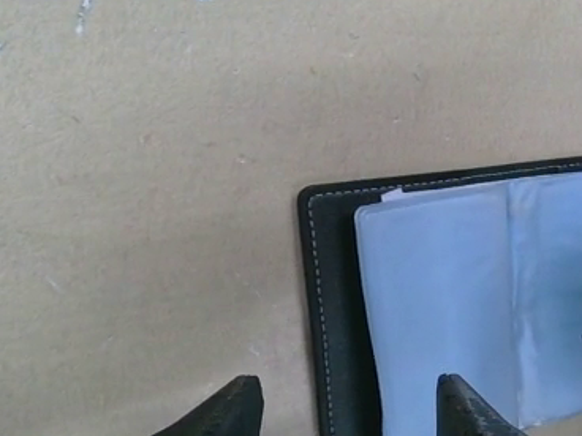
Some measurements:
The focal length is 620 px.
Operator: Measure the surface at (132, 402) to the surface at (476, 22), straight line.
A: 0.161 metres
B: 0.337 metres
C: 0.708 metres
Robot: A
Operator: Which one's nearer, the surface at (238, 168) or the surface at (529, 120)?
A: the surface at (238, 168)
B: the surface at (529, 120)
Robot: A
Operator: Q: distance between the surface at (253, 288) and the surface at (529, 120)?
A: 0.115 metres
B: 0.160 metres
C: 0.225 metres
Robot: A
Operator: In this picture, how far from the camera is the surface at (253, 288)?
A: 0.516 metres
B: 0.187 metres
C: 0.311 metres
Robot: B
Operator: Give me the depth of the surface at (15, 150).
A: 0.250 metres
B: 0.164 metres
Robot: B
